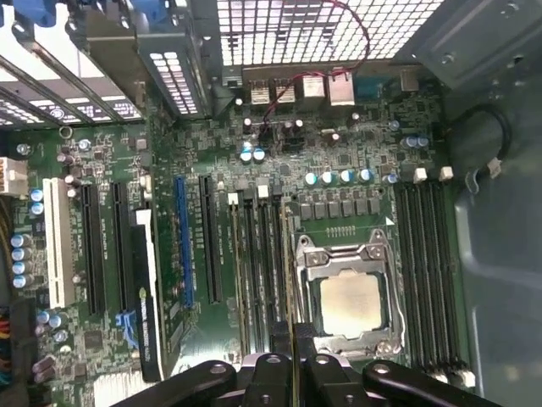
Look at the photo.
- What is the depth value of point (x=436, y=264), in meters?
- Estimated at 0.251 m.
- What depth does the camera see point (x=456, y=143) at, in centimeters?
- Depth: 24.8 cm.
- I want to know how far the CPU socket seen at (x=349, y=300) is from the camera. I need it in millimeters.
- Roughly 240 mm.
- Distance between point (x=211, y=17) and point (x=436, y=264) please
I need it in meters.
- approx 0.223 m
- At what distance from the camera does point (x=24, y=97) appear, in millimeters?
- About 186 mm.
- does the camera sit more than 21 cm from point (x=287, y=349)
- no
